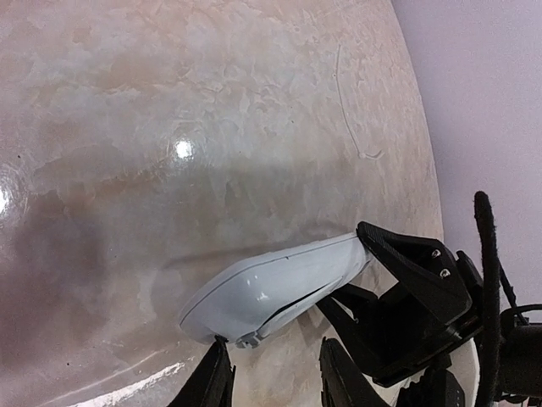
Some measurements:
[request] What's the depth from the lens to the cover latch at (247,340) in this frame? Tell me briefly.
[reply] It's roughly 99 millimeters from the lens.
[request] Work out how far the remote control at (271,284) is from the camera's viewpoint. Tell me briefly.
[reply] The camera is 98 millimeters from the remote control at (271,284).
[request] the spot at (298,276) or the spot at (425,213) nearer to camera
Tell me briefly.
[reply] Pretty sure it's the spot at (298,276).
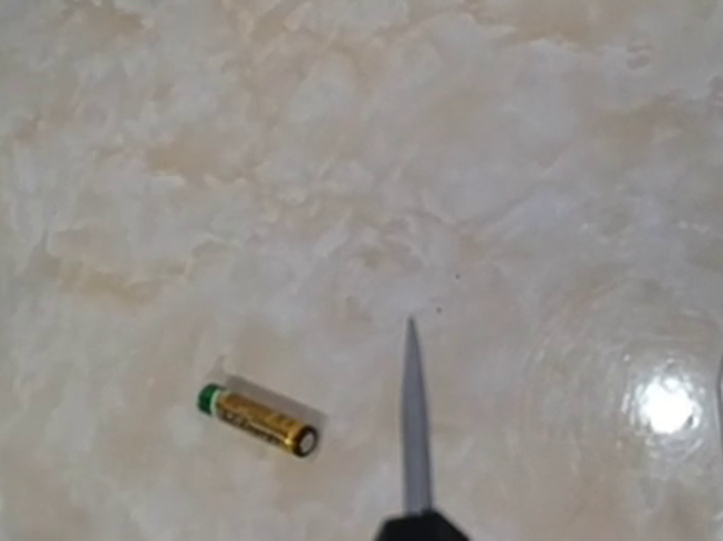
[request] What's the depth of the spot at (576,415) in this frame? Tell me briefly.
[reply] It's roughly 257 millimeters from the lens.
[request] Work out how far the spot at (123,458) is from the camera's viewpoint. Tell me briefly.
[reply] The camera is 329 millimeters from the spot at (123,458).
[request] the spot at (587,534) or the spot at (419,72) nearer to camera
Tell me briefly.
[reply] Pretty sure it's the spot at (587,534).
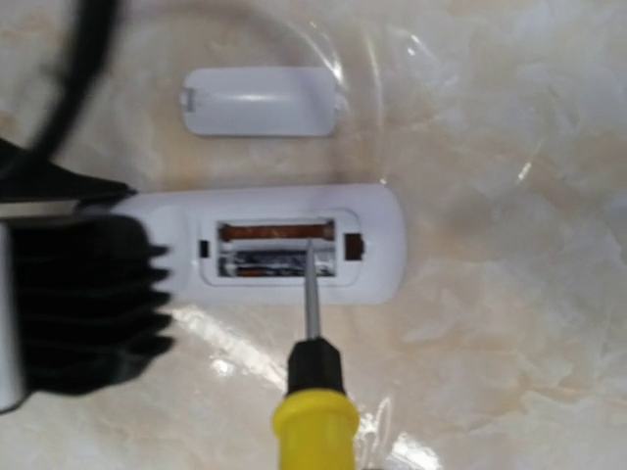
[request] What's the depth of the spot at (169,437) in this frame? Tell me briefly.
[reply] It's roughly 220 millimeters from the lens.
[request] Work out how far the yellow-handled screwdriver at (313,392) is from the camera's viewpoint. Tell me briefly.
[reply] The camera is 100 millimeters from the yellow-handled screwdriver at (313,392).
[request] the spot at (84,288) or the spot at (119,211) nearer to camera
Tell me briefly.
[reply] Pretty sure it's the spot at (84,288).
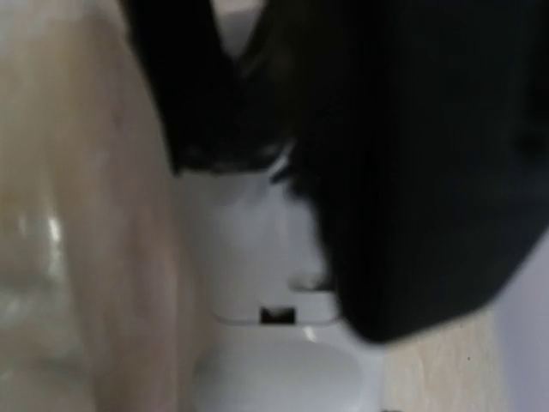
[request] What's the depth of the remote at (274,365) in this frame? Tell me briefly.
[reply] It's roughly 79 millimeters from the lens.
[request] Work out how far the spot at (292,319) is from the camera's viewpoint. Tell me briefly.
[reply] The camera is 81 millimeters from the spot at (292,319).
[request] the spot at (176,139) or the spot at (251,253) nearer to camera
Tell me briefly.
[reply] Pretty sure it's the spot at (176,139).
